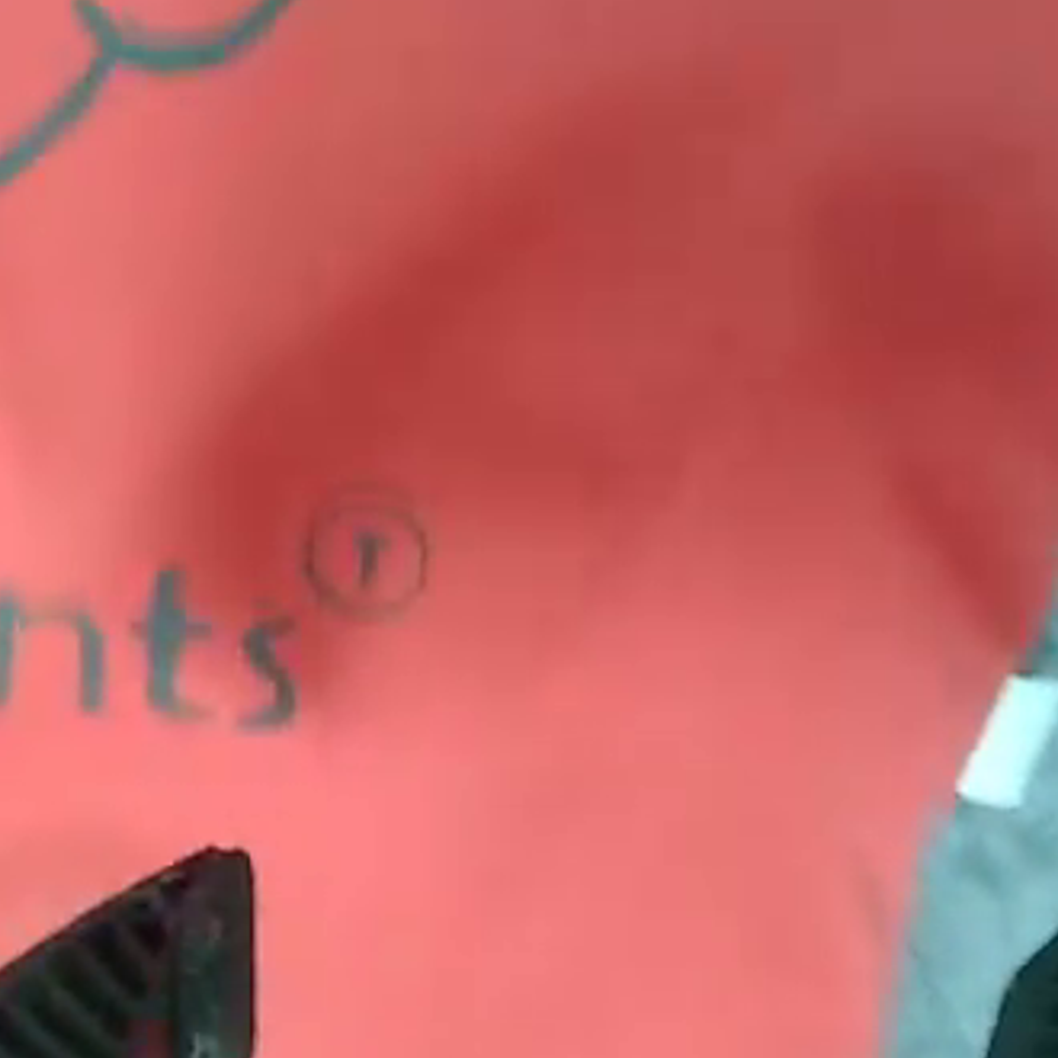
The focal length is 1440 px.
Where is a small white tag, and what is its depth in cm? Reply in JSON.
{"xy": [1011, 742], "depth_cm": 16.3}
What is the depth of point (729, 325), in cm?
15.0
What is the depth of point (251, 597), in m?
0.16
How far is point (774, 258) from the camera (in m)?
0.15
